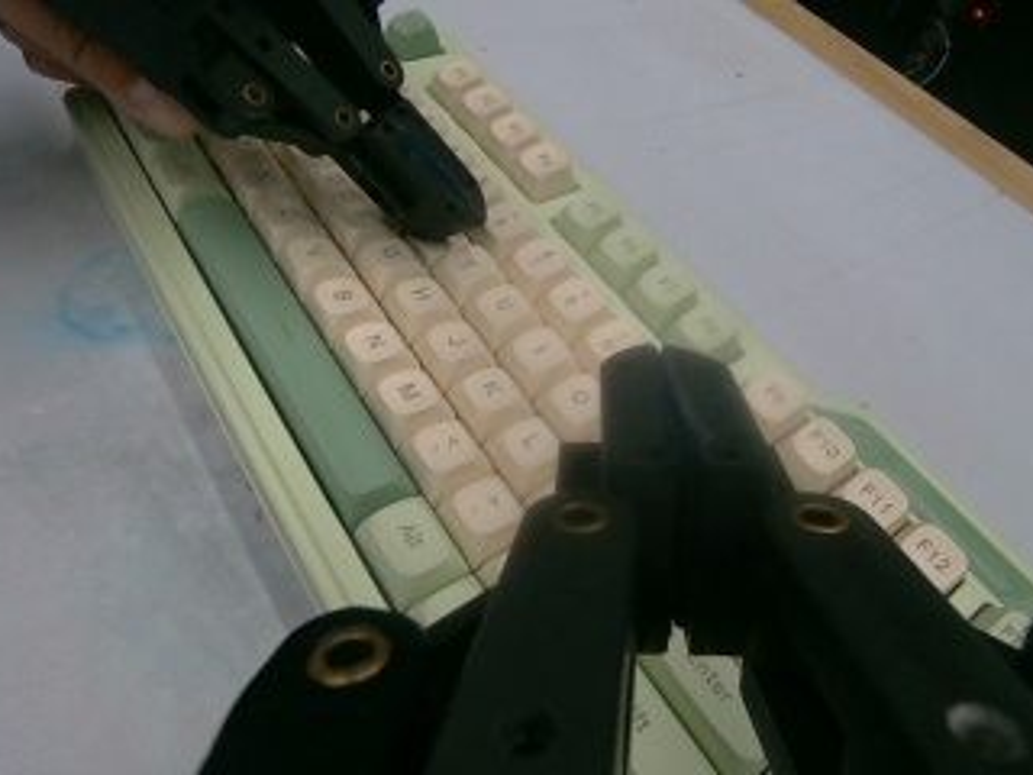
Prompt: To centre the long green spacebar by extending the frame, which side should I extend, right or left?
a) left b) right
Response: a)

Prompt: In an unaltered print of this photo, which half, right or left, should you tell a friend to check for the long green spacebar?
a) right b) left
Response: b)

